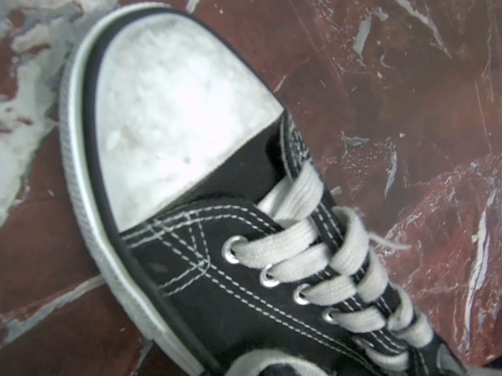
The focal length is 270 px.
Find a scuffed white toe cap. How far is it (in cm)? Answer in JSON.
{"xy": [183, 103], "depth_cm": 8.0}
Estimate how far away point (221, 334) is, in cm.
9.2
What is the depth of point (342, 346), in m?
0.116
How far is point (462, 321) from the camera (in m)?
0.196
